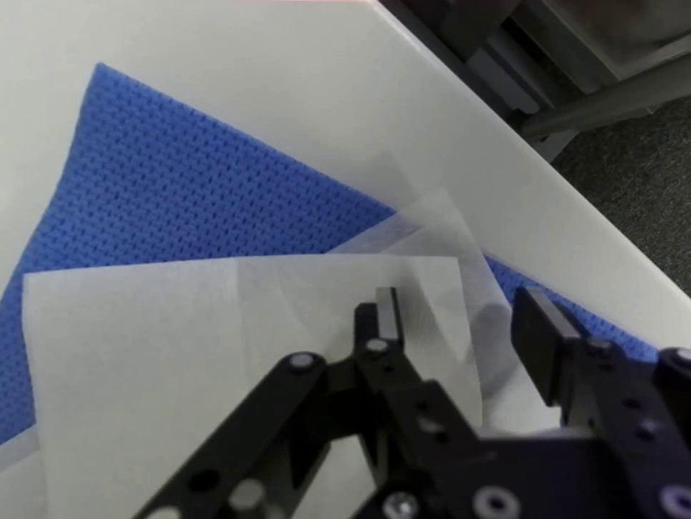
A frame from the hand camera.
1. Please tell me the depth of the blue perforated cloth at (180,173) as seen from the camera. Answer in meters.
0.168 meters.
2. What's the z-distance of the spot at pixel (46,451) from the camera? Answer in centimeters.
17.7 centimeters.
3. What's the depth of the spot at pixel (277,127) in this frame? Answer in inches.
6.8 inches.
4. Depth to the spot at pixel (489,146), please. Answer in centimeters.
17.4 centimeters.
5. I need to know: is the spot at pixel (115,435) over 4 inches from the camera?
Yes.
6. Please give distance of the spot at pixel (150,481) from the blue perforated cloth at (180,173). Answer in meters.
0.111 meters.
